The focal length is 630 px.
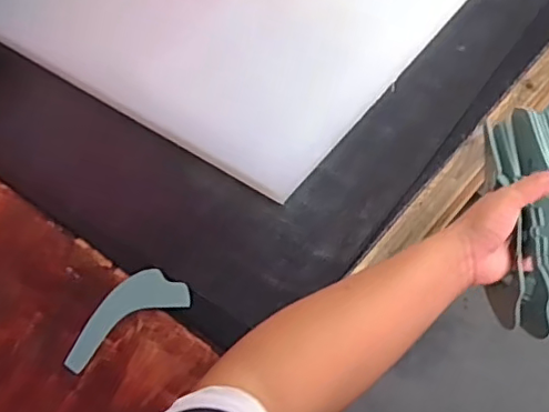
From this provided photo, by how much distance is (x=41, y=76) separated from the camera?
0.793 metres

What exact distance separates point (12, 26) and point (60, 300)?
347mm

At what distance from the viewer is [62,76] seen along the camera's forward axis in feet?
2.527

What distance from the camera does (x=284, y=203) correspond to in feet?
2.252

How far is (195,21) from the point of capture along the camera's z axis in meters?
0.794

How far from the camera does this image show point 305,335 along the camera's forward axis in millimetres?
434

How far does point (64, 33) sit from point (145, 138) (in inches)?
6.26

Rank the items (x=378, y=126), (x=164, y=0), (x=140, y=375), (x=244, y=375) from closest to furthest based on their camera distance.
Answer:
(x=244, y=375)
(x=140, y=375)
(x=378, y=126)
(x=164, y=0)

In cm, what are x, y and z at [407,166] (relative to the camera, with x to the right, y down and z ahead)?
(14.8, -4.4, 69.3)

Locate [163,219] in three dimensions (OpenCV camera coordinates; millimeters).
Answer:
(-113, 15, 685)

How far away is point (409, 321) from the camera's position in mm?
460

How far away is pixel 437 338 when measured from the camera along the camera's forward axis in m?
1.453

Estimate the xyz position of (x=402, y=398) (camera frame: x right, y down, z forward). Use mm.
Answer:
(303, 457, 1453)

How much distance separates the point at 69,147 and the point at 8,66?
6.67 inches

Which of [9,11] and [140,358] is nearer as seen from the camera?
[140,358]

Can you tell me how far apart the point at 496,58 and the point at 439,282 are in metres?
0.423

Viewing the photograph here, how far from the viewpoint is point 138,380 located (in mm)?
594

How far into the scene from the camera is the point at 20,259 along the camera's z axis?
679 mm

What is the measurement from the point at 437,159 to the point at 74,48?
17.11 inches

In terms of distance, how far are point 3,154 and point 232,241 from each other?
0.287 metres

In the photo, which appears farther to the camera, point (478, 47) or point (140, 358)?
point (478, 47)

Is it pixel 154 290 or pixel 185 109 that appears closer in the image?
pixel 154 290

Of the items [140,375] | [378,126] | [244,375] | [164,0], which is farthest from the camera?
[164,0]
